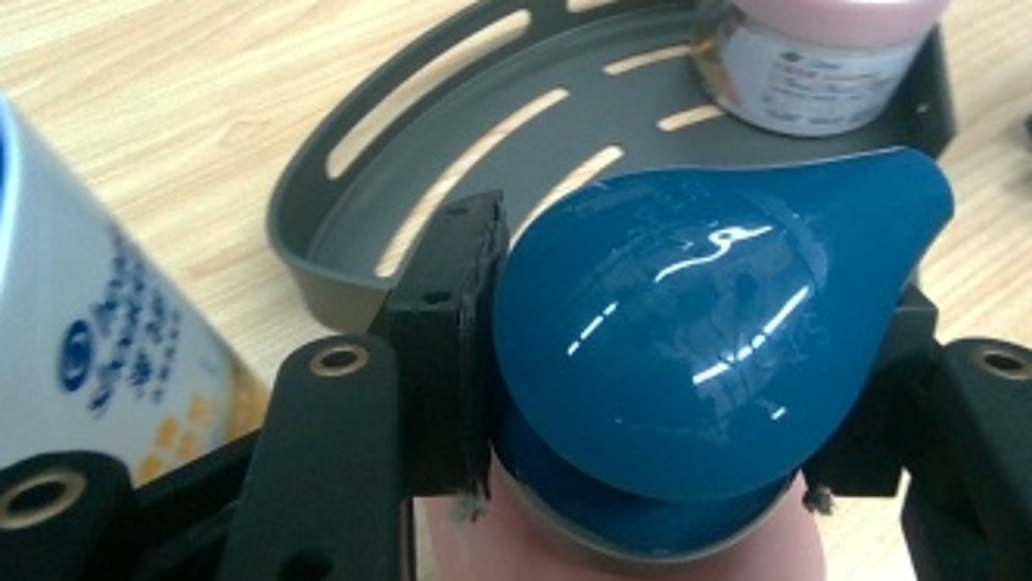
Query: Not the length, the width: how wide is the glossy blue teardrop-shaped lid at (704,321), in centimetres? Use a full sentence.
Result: For the glossy blue teardrop-shaped lid at (704,321), the width is 4.5 centimetres.
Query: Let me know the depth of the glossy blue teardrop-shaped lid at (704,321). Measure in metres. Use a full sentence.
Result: The estimated depth of the glossy blue teardrop-shaped lid at (704,321) from the camera is 0.072 metres.
